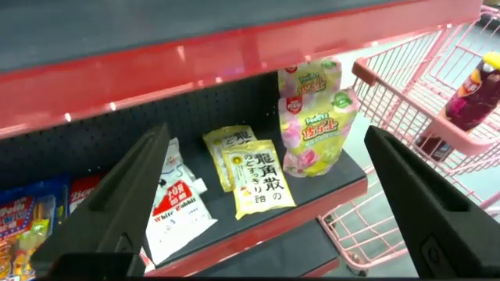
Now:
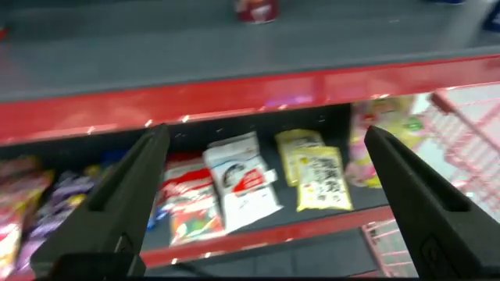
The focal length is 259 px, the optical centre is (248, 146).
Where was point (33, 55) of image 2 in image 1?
out of view
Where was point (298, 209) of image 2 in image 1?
[237, 217]
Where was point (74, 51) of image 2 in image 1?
out of view
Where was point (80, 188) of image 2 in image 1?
out of view
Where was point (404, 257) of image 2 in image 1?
[361, 236]
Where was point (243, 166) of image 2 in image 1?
[164, 181]
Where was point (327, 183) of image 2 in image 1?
[265, 181]
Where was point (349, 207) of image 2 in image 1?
[292, 203]
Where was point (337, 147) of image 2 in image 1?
[271, 138]
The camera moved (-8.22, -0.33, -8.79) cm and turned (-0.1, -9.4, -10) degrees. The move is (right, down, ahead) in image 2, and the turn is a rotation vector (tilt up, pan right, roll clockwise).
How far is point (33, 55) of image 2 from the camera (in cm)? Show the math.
Same point in image 1: out of view, so can't triangulate
Depth by eye ≈ 34.0 cm
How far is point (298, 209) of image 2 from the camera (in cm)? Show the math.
Same point in image 1: (237, 217)
Lens distortion: small
With the camera's turn undone = (237, 217) rotated by (0.1, 9.4, 10) degrees = (267, 217)
Shift in x = 267 - 298 = -31 px
Pixels from centre = 267 - 248 = 19 px
Depth = (focal length × move right - pixels from centre × move ahead) / shift = (259 × (-8.22) - 19 × (-8.79)) / (-31) = (-2128.98 - (-167.01)) / (-31) = -1961.97 / (-31) = 63.3 cm
